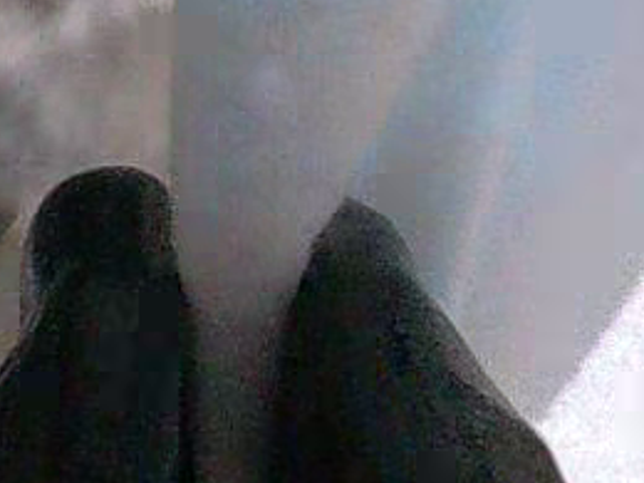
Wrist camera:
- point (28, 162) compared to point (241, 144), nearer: point (241, 144)
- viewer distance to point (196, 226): 72 mm
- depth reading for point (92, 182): 72 mm
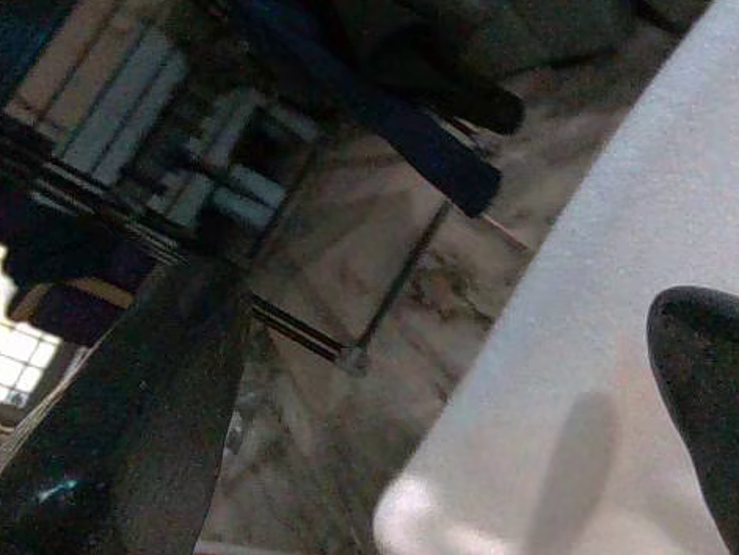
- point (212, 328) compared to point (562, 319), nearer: point (212, 328)
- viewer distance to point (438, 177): 778 mm
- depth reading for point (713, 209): 136 mm
